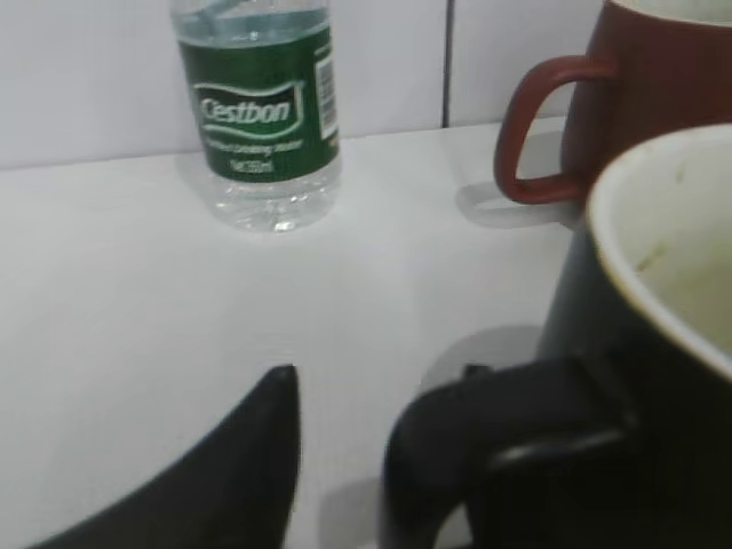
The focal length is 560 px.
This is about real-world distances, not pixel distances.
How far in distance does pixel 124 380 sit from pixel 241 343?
0.04m

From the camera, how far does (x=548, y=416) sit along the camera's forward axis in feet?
0.24

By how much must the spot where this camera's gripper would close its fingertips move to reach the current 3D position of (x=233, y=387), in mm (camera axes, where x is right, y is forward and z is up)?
(-44, 55, -6)

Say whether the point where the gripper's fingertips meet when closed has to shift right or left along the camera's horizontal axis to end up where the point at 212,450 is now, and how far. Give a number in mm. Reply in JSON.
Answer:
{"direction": "left", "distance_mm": 26}

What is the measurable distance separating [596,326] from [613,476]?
2.0 centimetres

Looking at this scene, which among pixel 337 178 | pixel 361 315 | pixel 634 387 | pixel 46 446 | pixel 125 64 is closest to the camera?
pixel 634 387

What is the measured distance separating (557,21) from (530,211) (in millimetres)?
121

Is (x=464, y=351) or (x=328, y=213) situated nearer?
(x=464, y=351)

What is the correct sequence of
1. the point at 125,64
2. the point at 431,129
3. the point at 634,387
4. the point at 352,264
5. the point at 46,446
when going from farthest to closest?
the point at 431,129 → the point at 125,64 → the point at 352,264 → the point at 46,446 → the point at 634,387

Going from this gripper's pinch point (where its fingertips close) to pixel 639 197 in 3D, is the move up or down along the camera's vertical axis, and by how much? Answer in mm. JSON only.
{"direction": "up", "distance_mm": 46}

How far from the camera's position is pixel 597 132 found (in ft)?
0.70

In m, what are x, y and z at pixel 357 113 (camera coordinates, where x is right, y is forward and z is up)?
(-0.005, 0.314, 0.079)

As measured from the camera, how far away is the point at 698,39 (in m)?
0.17

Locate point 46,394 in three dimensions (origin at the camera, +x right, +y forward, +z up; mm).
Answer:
(-99, 176, -43)

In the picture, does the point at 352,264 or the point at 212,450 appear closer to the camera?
the point at 212,450

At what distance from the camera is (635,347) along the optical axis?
0.221 feet

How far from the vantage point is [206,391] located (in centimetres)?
17.3

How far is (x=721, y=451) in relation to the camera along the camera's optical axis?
0.198ft

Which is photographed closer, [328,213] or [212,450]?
[212,450]

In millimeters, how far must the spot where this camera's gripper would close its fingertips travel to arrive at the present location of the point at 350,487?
36

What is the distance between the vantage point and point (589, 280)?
77 mm

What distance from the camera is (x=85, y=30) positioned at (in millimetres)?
270

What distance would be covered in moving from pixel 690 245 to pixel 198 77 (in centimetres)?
16.9

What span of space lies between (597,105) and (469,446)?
0.575 feet

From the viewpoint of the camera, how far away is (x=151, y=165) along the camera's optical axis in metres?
0.30

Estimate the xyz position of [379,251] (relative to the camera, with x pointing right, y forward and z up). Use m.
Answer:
(0.005, 0.229, 0.002)
